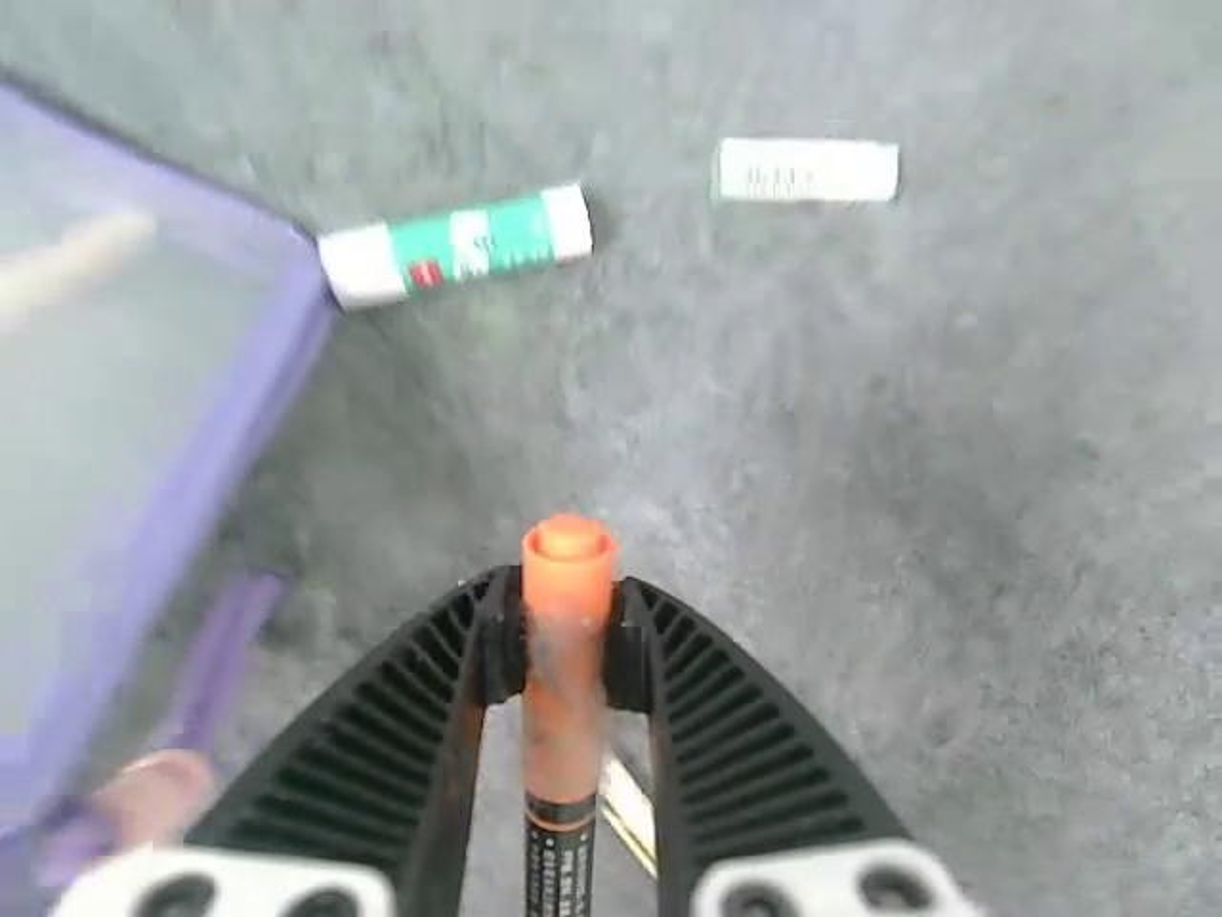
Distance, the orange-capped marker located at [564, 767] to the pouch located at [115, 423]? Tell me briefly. Close to 21.3 cm.
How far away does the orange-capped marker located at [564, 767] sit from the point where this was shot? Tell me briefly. Close to 13.5 cm.
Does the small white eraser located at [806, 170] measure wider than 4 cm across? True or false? false
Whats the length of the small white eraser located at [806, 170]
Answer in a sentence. That's around 6.9 cm.
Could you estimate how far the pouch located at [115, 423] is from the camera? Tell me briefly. Looks like 27.3 cm.
